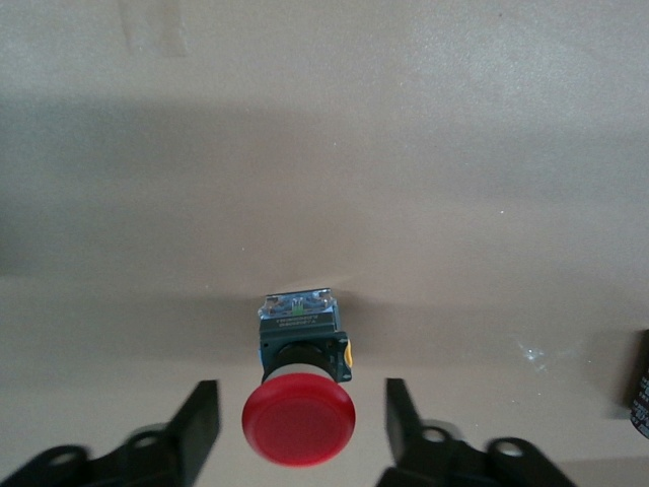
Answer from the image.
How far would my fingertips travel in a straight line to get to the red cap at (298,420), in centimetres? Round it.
4
